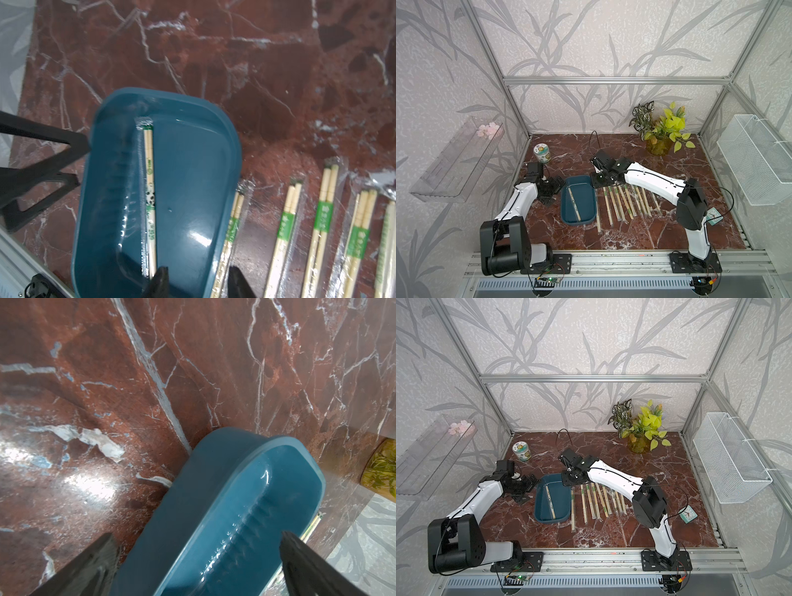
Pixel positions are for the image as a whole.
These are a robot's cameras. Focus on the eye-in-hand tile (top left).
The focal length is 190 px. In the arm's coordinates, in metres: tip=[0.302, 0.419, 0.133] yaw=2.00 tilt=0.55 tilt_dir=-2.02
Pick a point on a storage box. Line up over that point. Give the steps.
Storage box: pixel (189, 186)
Spot straight below the gripper: (226, 230)
Offset right in the picture ~ -0.062 m
Offset up in the picture ~ 0.021 m
Picture right, in the arm's axes = (cos(yaw), sin(yaw)) = (cos(2.00), sin(2.00)) = (-0.416, 0.909)
Picture up, in the arm's axes = (-sin(yaw), cos(yaw)) = (-0.909, -0.416)
Move = offset right * picture right + offset up * picture up = -0.062 * (-0.416, 0.909) + 0.021 * (-0.909, -0.416) = (0.007, -0.065) m
Target = tip + move = (0.302, 0.419) + (0.007, -0.065) = (0.309, 0.354) m
Distance to move = sqrt(0.007**2 + (-0.065)**2) = 0.065 m
Lined up to begin with (within 0.02 m)? 0.065 >= 0.02, so no
